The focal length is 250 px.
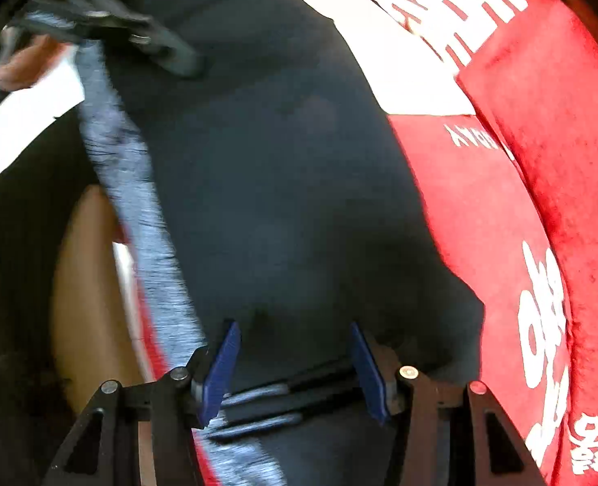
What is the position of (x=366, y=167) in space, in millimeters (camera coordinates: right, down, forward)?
(48, -55, 171)

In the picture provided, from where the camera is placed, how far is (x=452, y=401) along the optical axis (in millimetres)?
59

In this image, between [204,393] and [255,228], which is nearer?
[204,393]

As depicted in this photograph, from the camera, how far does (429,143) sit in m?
0.228

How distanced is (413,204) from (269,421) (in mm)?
172

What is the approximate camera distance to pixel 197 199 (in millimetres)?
152

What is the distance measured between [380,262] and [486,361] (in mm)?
145

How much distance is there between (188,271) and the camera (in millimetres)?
147

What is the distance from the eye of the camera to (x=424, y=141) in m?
0.227

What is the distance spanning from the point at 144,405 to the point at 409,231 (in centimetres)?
17.3

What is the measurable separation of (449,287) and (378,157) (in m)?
0.106

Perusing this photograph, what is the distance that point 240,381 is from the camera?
0.127m

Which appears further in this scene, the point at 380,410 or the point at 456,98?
the point at 456,98

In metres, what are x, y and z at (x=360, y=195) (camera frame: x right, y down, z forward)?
(0.041, -0.032, 0.164)

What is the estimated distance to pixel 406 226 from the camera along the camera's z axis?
160 millimetres

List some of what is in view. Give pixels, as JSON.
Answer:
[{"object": "tan floor", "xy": [89, 277]}, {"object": "grey-blue patterned strip", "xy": [138, 212]}]

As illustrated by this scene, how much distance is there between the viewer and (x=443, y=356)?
126 mm

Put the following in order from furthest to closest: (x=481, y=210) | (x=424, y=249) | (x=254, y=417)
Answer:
(x=481, y=210)
(x=424, y=249)
(x=254, y=417)
